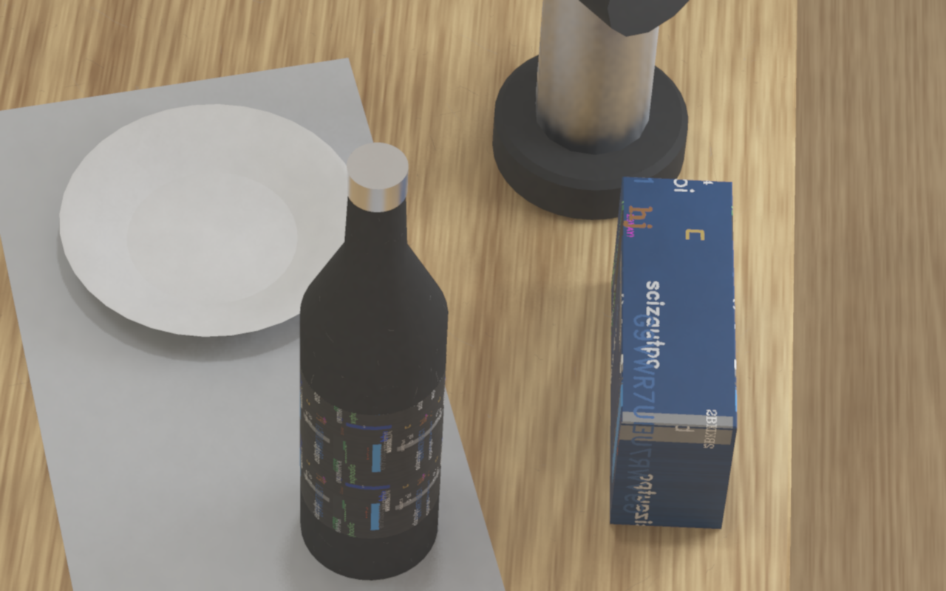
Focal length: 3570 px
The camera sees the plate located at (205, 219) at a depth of 7 feet.
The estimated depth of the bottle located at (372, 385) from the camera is 6 feet.
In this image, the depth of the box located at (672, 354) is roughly 6 feet.
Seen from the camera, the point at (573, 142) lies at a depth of 7 feet.
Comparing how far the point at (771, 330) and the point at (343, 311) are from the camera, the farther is the point at (771, 330).
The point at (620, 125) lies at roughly 7 feet from the camera.
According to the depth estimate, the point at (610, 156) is 7 feet from the camera.
